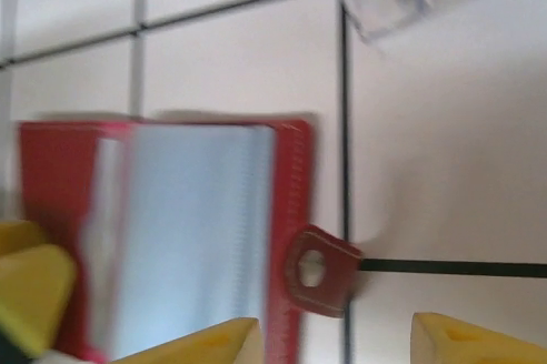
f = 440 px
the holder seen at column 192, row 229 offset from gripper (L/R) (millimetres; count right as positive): -52
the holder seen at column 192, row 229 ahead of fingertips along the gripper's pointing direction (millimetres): 71
